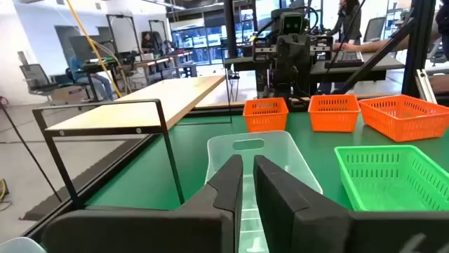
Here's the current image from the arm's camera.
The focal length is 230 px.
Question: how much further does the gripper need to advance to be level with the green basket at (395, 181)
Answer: 8 in

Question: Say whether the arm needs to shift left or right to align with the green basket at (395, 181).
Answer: right

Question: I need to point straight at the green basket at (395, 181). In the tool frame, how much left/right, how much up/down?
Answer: right: 10 in, then down: 6 in

